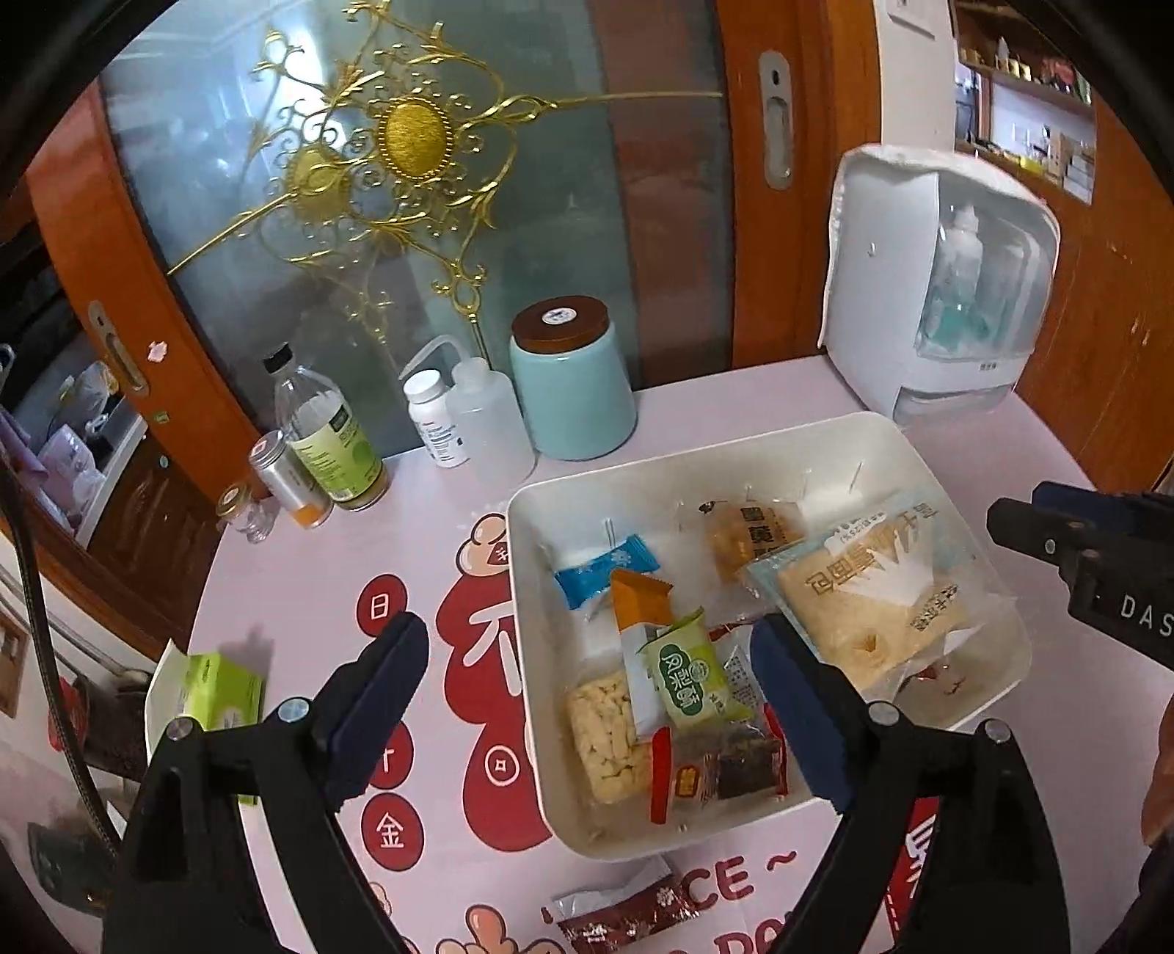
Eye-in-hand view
Q1. After exchanging the positions of the teal canister and the green packet located at <694, 674>, would the camera see the green packet located at <694, 674> as the nearer of the two?
A1. No

Q2. To reach the large bread packet located at <866, 601> starting at the teal canister, which would be the wrong way to move in the image, right or left?
A2. Left

Q3. Reading the image from its top edge downward, does the teal canister come before the green packet located at <694, 674>?
A3. Yes

Q4. In a depth map coloured red for near and blue for far, would the large bread packet located at <866, 601> be bluer than the teal canister?
A4. No

Q5. Which way would a fan aimed from the teal canister at the large bread packet located at <866, 601> push the air, right or left as seen by the camera?
A5. Right

